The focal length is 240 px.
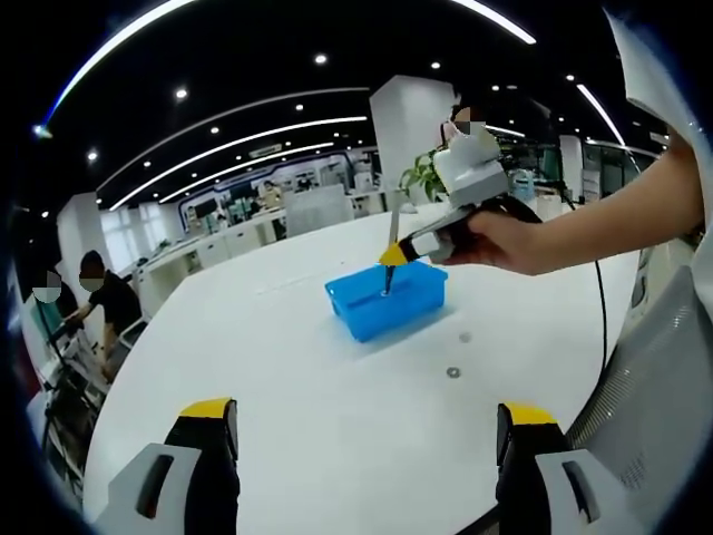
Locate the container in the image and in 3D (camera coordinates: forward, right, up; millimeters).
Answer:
(362, 315), at (305, -9, -34)

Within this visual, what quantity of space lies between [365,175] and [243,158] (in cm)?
300.2

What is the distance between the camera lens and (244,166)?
4.112 meters

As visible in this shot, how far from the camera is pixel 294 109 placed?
3.087m

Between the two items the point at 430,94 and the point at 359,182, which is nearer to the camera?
the point at 430,94

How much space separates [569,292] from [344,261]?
0.553 metres

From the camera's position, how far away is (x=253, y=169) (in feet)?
13.790

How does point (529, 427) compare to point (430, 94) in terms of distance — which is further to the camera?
point (430, 94)

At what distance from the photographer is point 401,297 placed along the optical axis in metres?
0.324

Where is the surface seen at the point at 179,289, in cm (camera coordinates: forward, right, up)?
(75.8, -80.1, 0.2)

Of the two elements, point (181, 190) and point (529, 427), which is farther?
point (181, 190)

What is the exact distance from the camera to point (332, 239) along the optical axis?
89.3cm

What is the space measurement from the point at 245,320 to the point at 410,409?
0.378 m

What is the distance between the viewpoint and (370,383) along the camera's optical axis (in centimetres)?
26.0

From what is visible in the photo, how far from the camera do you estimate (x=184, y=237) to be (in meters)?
4.173

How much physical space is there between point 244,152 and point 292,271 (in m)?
5.075

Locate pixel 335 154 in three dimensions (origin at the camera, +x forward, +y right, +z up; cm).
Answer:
(459.1, -74.8, 301.4)

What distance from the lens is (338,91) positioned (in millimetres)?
2887
